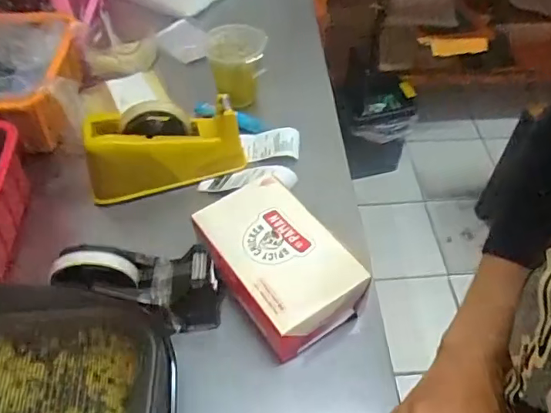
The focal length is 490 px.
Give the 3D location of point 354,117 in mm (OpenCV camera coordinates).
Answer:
(268, -301, 1668)

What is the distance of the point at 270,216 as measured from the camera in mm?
534

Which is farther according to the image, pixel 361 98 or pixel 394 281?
pixel 361 98

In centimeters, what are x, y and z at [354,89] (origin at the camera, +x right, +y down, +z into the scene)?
(25.8, -38.3, 162.2)

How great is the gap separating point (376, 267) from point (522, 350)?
1603mm

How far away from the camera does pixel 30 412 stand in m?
0.442

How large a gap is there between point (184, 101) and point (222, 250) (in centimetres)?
47.8

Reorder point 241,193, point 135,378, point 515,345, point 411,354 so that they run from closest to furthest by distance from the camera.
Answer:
point 515,345 → point 135,378 → point 241,193 → point 411,354

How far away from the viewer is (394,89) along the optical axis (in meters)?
1.647

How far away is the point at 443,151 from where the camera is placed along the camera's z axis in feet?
6.048

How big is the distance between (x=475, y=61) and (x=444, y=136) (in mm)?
320

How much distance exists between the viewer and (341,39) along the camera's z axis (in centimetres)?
153.9

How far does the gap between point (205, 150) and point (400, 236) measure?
1364 mm

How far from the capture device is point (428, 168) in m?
1.821

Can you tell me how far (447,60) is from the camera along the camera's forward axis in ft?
5.180

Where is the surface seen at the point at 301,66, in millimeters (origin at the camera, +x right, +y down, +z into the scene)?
(80, -428, 1511)

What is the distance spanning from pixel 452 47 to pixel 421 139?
1.319ft

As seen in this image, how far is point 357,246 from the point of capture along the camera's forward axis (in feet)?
6.126

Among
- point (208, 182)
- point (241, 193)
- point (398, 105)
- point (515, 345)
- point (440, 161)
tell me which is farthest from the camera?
point (440, 161)

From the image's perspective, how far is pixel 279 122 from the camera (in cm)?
162.7

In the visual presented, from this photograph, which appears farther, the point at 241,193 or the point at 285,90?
the point at 285,90

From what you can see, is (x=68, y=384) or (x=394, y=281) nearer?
(x=68, y=384)

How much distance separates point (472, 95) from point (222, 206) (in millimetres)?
1443
